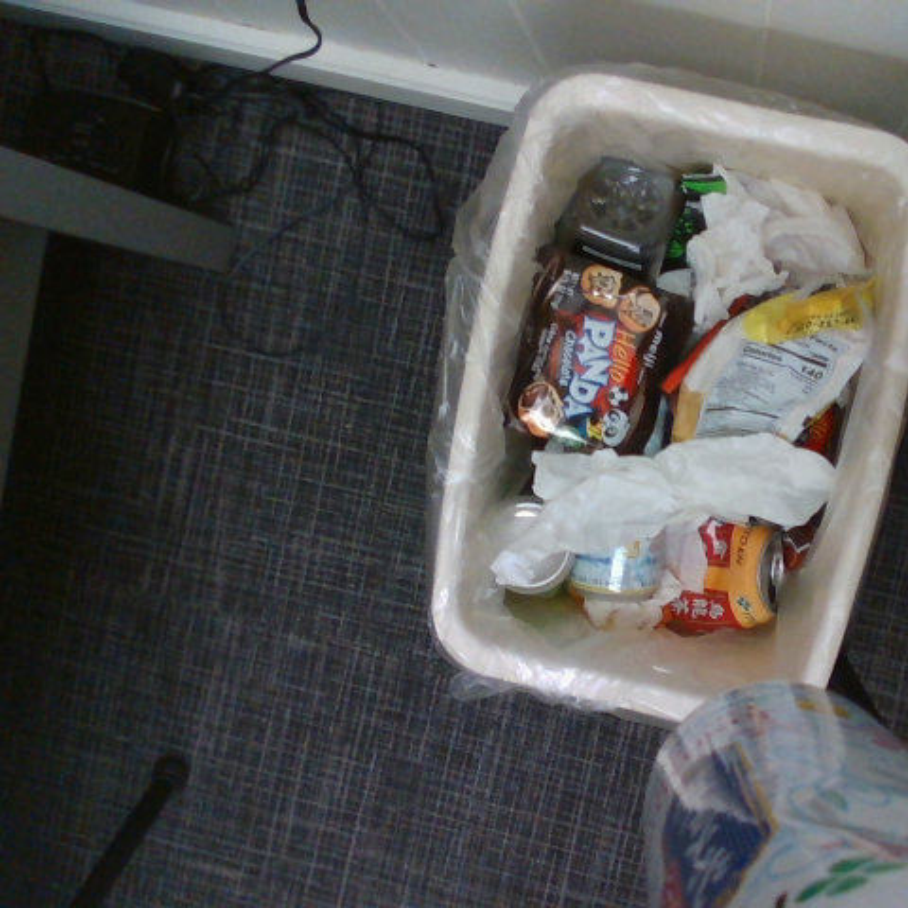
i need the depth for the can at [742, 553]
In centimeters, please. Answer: 71 centimeters
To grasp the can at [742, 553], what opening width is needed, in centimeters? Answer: 6 centimeters
